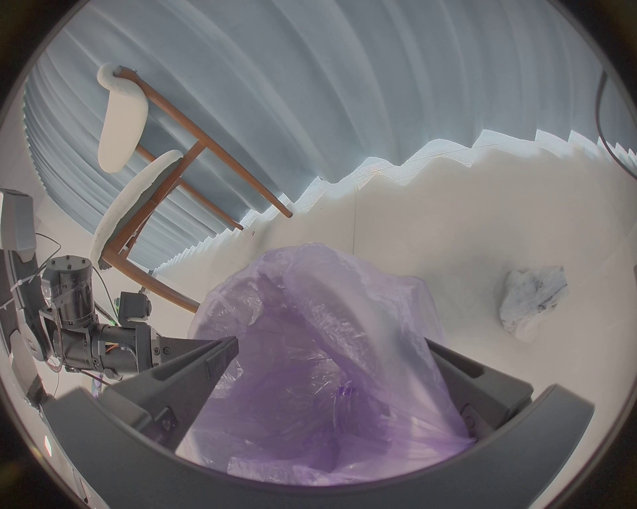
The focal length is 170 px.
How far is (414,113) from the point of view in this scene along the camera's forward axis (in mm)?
348

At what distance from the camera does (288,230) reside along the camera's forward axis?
2.073 ft

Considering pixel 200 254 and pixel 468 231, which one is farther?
pixel 200 254

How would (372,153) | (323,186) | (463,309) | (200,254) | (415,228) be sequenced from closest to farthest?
(463,309) < (415,228) < (372,153) < (323,186) < (200,254)

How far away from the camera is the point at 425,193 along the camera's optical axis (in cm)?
39.9

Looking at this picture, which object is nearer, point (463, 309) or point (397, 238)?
point (463, 309)

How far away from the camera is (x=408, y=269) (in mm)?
333

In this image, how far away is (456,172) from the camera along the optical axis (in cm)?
37.0

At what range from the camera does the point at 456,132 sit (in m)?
0.334

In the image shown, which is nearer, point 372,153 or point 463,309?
point 463,309

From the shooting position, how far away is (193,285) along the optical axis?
2.818 feet

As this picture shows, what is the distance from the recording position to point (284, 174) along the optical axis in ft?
1.926

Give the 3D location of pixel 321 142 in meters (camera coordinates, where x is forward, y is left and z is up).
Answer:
(0.446, -0.011, 0.324)

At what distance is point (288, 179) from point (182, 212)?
62.3 centimetres

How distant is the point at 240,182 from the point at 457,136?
783 mm

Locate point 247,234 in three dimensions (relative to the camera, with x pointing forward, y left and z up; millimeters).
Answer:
(792, 341, 101)

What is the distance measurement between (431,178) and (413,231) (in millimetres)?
194

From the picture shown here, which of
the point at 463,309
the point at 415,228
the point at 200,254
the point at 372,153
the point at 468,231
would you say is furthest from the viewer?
the point at 200,254

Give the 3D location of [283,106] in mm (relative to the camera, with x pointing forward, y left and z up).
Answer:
(341, 85, 367)

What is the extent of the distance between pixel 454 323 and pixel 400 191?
1.213ft

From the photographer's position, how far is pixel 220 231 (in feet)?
2.912

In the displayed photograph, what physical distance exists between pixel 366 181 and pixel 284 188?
294 mm

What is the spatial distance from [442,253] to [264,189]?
54.7cm
